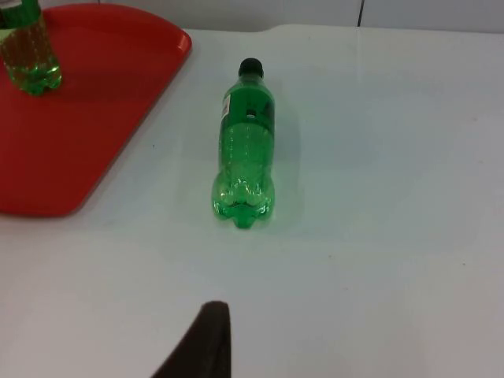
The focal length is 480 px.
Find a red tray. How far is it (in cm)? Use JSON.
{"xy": [120, 53], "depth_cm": 67.8}
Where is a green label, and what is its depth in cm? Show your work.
Position in the image: (249, 105)
Edge pixels: (223, 109), (273, 111)
Apparent span = √((273 - 223)² + (111 - 109)²) = 50 px
Physical span ≈ 5.5 cm
Depth = focal length × physical span / apparent span = 480 × 5.5 / 50 = 52.8 cm
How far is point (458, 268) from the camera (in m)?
0.45
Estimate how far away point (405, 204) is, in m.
0.50
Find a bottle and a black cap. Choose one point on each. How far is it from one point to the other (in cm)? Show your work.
Bottle: pixel (244, 190), depth ≈ 45.0 cm
Black cap: pixel (250, 66), depth ≈ 59.5 cm
Offset across the image ≈ 15.8 cm
Depth offset = 59.5 - 45.0 = 14.5 cm
Straight-line distance = √(offset across the image² + depth offset²) = √(15.8² + 14.5²) = 21.4 cm
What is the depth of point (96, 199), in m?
0.51
